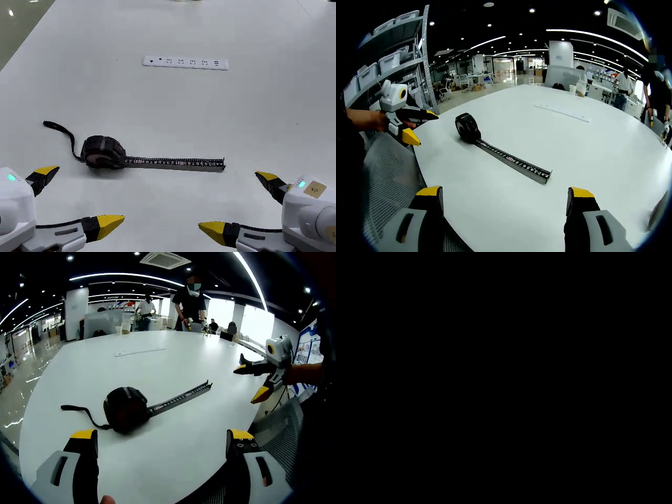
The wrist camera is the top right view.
1. Judge whether the point at <552, 179> lies more than 100 millimeters away from the camera.
yes
2. For this image, is the point at <422, 194> less than 40 millimeters away from the camera?
no
3. As seen in the photo, which lies farther from the camera: the point at <497, 78> or the case near <467, 128>?
The point at <497, 78> lies farther out.
4. Could you estimate how far the point at <434, 108> is from the camera, in mm? Roughly is fine.
928 millimeters.
